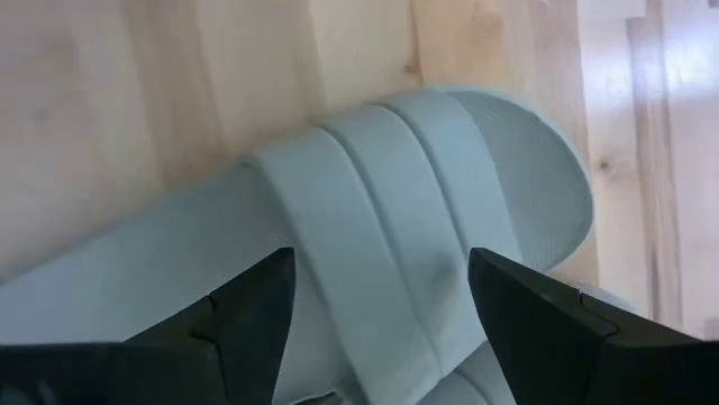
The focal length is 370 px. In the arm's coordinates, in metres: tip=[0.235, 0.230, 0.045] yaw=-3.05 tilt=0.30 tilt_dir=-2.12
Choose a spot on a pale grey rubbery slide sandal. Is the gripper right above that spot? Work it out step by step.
Pale grey rubbery slide sandal: pixel (382, 282)
Spot straight below the gripper: (394, 262)
Gap right in the picture ≈ -0.004 m
Gap up in the picture ≈ -0.005 m
Picture right, in the arm's axes = (cos(yaw), sin(yaw)) = (cos(-3.05), sin(-3.05)) = (-0.996, -0.091)
Picture up, in the arm's axes = (-sin(yaw), cos(yaw)) = (0.091, -0.996)
Move = gap right × picture right + gap up × picture up = -0.004 × (-0.996, -0.091) + (-0.005) × (0.091, -0.996) = (0.004, 0.005) m
New position = tip + move = (0.235, 0.230) + (0.004, 0.005) = (0.239, 0.235) m
Distance to move = √(0.004² + 0.005²) = 0.006 m
Lined up (within 0.02 m)? 0.006 < 0.02, so yes
